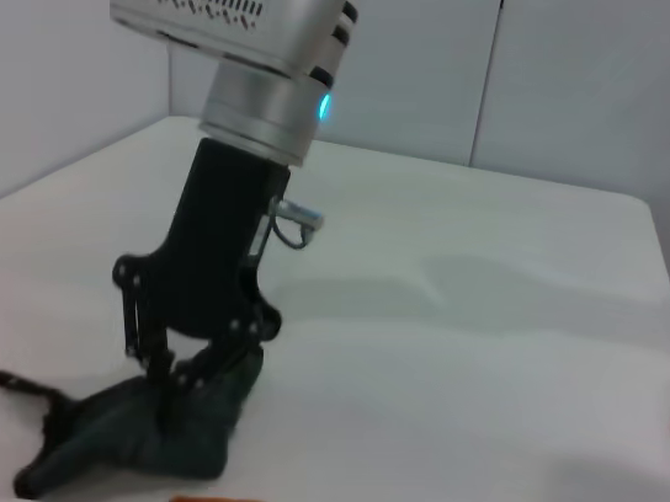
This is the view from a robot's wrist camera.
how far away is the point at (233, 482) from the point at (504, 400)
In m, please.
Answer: about 0.189 meters
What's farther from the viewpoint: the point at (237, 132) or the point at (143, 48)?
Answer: the point at (143, 48)
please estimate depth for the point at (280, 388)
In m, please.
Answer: about 0.475 meters
